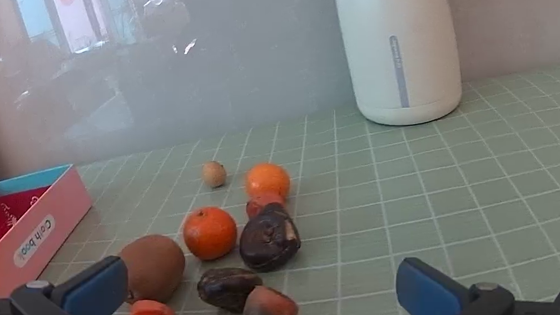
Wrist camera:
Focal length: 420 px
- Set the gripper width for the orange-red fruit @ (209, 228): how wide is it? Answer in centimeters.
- 4.2 cm.
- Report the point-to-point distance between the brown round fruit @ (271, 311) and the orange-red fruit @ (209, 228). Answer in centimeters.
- 10.2 cm.
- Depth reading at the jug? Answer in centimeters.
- 38.2 cm.
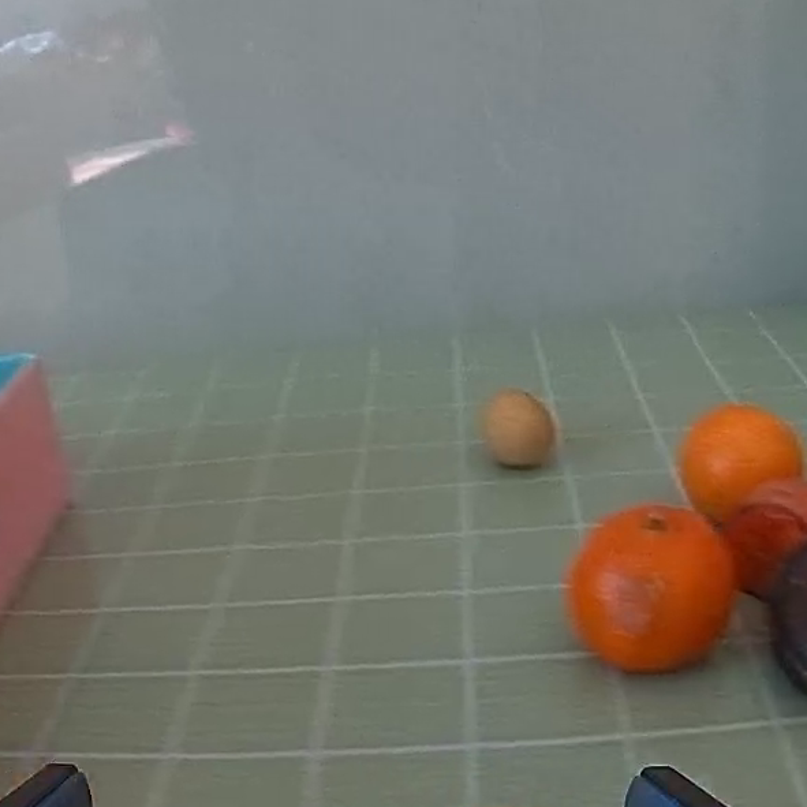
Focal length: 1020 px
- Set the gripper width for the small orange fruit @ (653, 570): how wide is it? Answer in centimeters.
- 4.2 cm.
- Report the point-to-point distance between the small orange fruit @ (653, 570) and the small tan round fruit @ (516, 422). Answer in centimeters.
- 12.2 cm.
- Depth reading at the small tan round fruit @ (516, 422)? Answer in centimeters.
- 34.5 cm.
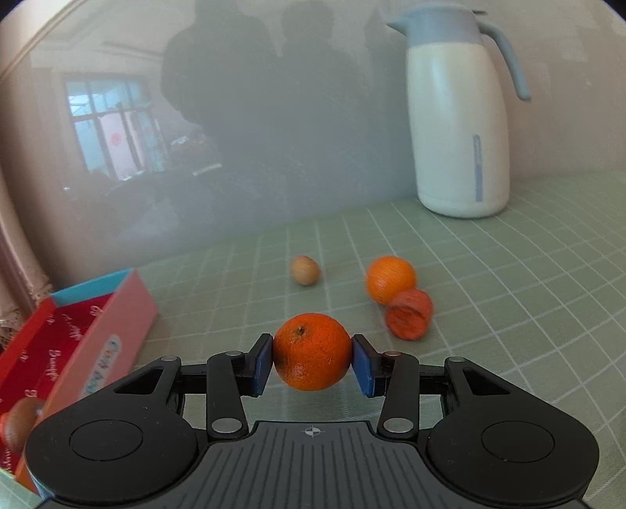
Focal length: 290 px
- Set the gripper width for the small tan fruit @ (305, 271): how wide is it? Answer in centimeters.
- 2.7 cm.
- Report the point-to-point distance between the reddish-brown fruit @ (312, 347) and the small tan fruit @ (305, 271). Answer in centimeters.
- 14.2 cm.
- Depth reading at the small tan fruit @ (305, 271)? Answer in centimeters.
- 26.1 cm.
